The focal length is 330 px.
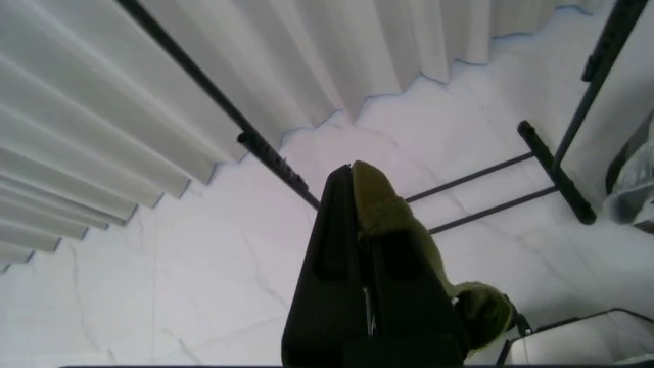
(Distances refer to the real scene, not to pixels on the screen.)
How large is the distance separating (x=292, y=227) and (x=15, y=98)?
3.391ft

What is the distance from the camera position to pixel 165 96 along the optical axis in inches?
47.41

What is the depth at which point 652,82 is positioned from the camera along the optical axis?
1128mm

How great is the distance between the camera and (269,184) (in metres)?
1.52

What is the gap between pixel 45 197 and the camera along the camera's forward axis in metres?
1.47

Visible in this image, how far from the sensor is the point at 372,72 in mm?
1382

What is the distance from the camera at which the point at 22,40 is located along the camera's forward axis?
3.057 ft

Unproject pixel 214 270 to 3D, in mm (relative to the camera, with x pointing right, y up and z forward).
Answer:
(-488, -371, 1433)

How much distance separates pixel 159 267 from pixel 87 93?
0.82 m

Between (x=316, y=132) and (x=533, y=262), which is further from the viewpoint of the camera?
(x=316, y=132)

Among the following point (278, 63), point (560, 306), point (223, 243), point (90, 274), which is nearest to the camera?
point (560, 306)

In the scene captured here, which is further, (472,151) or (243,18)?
(472,151)

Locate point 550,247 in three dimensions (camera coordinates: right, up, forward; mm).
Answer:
(704, -197, 1028)

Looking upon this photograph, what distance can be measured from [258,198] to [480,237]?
0.93 m

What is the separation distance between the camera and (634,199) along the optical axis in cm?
67.1

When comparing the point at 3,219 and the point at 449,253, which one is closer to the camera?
the point at 449,253

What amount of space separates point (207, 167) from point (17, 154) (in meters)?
0.72

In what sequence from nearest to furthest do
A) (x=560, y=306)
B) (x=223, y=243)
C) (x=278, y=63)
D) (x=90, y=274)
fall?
(x=560, y=306) → (x=278, y=63) → (x=223, y=243) → (x=90, y=274)

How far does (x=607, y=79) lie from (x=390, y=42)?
788 mm

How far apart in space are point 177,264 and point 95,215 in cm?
54.3

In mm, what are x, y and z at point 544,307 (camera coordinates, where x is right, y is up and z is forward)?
(647, -362, 971)

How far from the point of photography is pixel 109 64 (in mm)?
1040

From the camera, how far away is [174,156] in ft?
4.79
